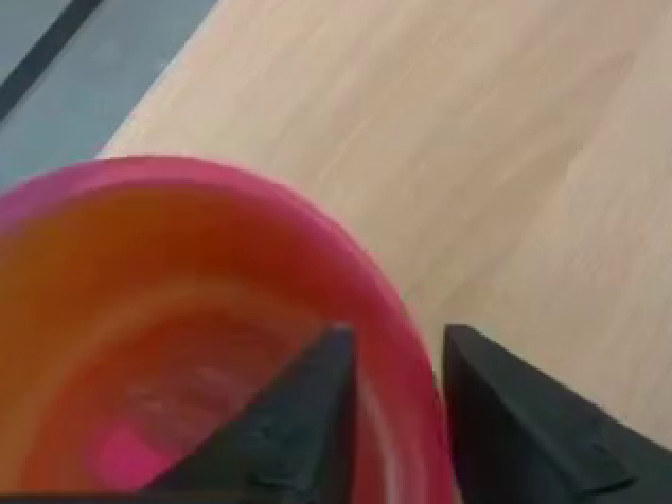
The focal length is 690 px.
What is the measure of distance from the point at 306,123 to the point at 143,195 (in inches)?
3.20

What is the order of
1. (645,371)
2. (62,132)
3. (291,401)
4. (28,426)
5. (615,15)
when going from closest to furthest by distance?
(291,401)
(28,426)
(645,371)
(615,15)
(62,132)

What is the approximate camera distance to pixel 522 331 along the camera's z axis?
165 mm

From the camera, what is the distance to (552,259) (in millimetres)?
169

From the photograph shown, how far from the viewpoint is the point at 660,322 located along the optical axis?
0.523 ft

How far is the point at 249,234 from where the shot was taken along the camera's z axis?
0.404 ft

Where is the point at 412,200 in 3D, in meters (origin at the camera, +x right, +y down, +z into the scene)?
(0.020, -0.014, 0.182)

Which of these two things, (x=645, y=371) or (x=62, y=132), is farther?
(x=62, y=132)

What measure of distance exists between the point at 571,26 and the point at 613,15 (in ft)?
0.04

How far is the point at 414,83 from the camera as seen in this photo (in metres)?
0.19

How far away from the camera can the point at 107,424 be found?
0.14m

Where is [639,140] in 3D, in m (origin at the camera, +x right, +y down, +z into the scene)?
(0.077, -0.028, 0.174)

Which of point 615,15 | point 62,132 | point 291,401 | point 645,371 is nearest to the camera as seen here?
point 291,401

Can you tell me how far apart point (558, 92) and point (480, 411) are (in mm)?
126

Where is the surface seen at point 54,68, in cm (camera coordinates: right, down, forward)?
(-62.7, -40.8, 151.2)

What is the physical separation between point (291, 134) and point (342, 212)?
0.097ft

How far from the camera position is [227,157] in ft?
0.65

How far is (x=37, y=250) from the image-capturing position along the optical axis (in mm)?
126

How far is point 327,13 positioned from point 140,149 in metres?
0.07

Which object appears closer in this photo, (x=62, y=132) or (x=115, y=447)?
(x=115, y=447)

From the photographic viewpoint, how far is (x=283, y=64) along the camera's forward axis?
0.20 metres

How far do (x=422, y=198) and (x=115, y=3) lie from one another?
5.065ft

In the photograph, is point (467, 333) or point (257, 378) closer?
point (467, 333)
